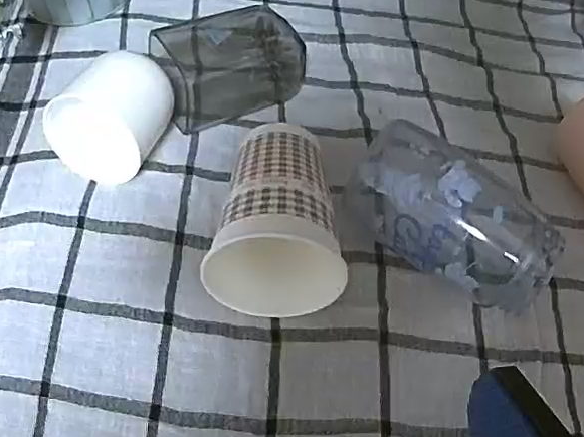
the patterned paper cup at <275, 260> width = 6.3 cm
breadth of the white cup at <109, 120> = 8.7 cm
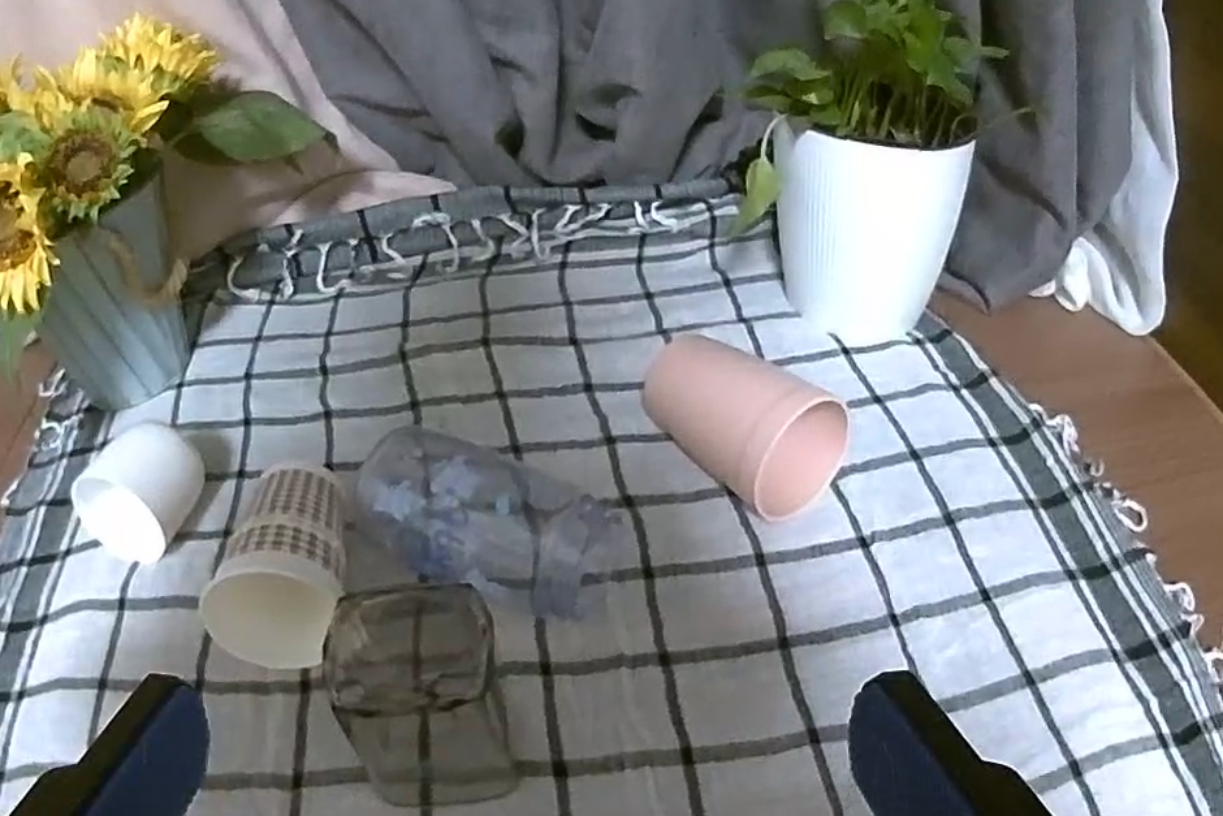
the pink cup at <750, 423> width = 6.9 cm
